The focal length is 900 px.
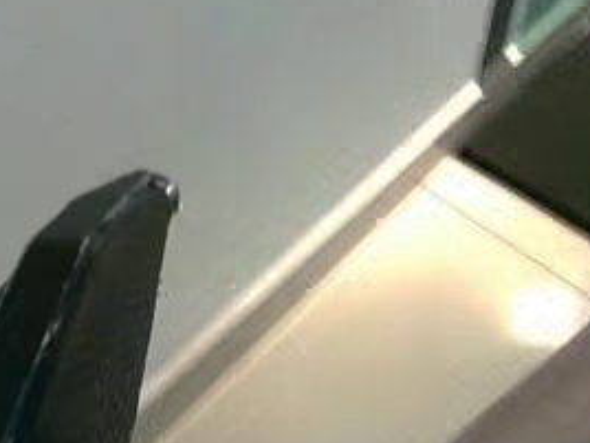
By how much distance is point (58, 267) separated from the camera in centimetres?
8.5

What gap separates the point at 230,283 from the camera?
0.923 m

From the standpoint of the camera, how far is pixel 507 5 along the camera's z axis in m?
1.052

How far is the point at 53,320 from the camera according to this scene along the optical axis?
0.080 metres

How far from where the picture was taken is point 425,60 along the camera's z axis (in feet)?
3.174

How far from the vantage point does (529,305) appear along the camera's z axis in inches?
41.31

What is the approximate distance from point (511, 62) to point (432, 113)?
16.6cm

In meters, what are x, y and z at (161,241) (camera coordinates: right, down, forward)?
(-0.016, 0.002, 0.111)

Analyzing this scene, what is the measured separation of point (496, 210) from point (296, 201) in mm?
312

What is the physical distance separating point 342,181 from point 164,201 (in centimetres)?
87.6

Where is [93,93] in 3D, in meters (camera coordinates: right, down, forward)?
(-0.128, -0.082, 0.590)

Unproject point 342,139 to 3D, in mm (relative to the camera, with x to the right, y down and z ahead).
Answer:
(49, -83, 924)

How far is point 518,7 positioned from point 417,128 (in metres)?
0.204

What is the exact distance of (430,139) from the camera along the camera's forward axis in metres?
1.084

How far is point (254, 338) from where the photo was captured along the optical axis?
999mm

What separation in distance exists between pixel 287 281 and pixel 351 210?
0.360ft

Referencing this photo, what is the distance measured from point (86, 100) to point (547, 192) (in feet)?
2.297

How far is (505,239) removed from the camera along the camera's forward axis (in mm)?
1097
